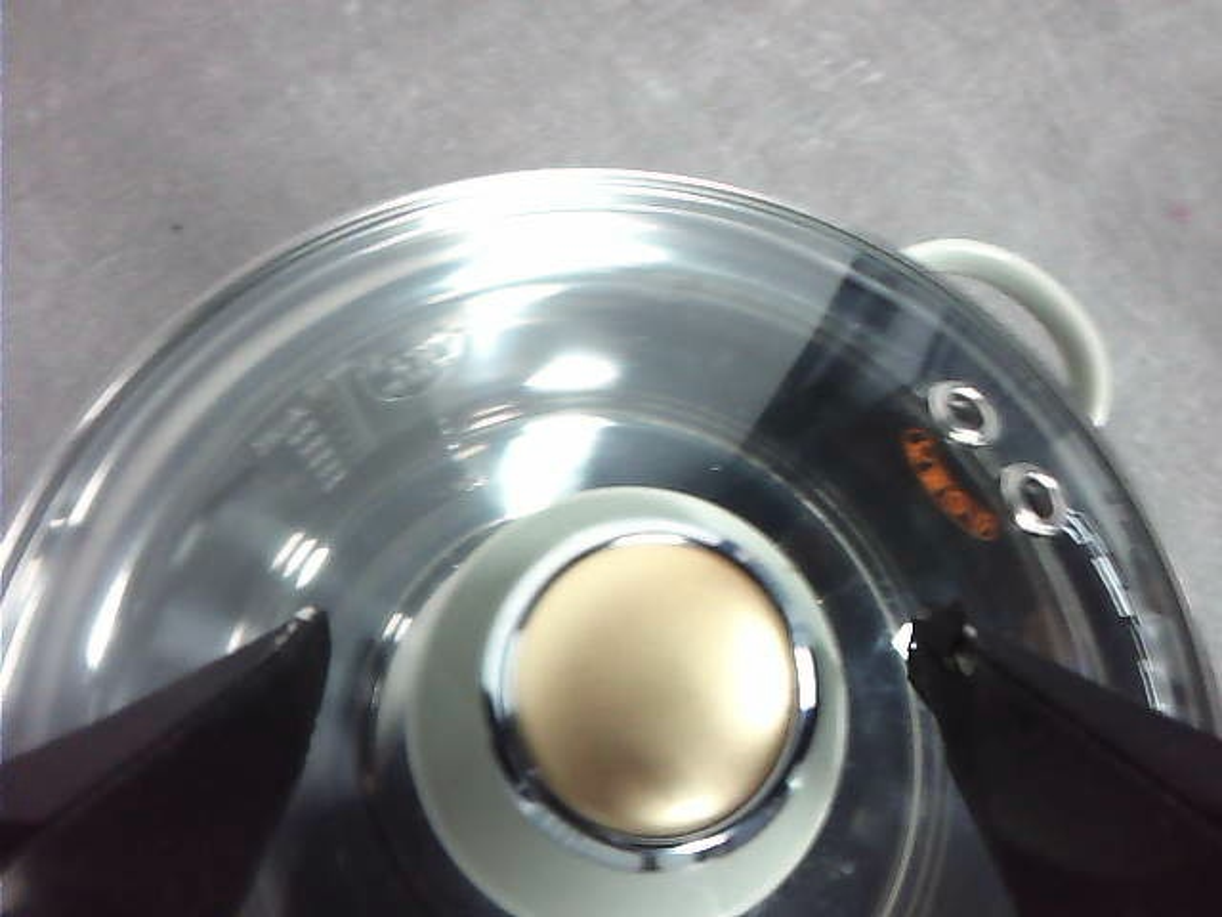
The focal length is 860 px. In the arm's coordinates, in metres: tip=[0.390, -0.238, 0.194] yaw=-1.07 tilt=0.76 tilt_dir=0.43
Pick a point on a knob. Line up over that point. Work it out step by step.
Knob: at (653, 694)
Where the gripper would land: (624, 634)
Offset right in the picture ≈ 0.004 m
Offset up in the picture ≈ -0.010 m
Picture right, in the arm's axes = (cos(yaw), sin(yaw)) = (cos(-1.07), sin(-1.07)) = (0.480, -0.877)
Picture up, in the arm's axes = (-sin(yaw), cos(yaw)) = (0.877, 0.480)
Move = offset right × picture right + offset up × picture up = 0.004 × (0.480, -0.877) + (-0.010) × (0.877, 0.480) = (-0.007, -0.008) m
New position = tip + move = (0.390, -0.238) + (-0.007, -0.008) = (0.383, -0.246) m
Length of the move = √((-0.007)² + (-0.008)²) = 0.011 m
Already lined up (within 0.02 m)? 0.011 < 0.02, so yes
